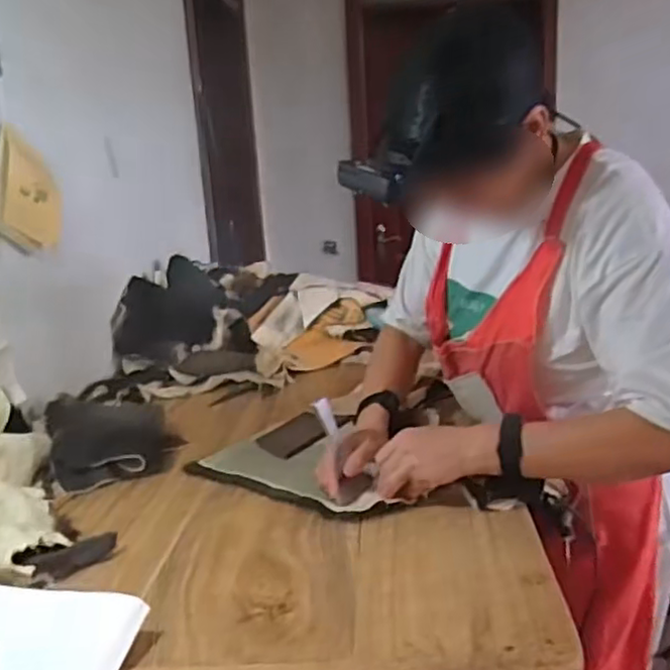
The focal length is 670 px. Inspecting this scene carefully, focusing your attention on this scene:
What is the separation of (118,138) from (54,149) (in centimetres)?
20.1

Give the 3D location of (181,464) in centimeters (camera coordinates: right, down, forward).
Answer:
(-23.2, 19.6, 101.1)

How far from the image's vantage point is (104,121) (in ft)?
4.61

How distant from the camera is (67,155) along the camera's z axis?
1.31m

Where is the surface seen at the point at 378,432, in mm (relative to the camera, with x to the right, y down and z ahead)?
(61, 136, 937)

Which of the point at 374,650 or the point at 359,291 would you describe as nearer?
the point at 374,650

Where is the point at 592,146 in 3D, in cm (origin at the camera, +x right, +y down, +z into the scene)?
(33.0, -24.1, 85.6)

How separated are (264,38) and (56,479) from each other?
2209 mm

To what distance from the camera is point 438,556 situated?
0.72m

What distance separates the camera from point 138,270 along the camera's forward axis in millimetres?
1573

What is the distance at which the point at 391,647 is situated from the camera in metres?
0.59

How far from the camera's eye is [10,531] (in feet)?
2.55

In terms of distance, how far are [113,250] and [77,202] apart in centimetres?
13.4

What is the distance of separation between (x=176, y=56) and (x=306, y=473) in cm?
126.5

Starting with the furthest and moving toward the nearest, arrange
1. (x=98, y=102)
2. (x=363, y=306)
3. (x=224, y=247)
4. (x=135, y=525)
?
(x=224, y=247) > (x=363, y=306) > (x=98, y=102) > (x=135, y=525)

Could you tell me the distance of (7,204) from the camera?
105.2 centimetres

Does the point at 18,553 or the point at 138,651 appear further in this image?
the point at 18,553

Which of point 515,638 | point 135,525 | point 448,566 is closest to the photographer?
point 515,638

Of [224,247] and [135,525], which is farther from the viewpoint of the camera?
[224,247]

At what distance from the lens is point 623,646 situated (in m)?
0.96

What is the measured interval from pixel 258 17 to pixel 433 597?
250.3cm

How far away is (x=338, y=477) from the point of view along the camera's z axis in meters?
0.84

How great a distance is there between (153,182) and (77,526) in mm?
987
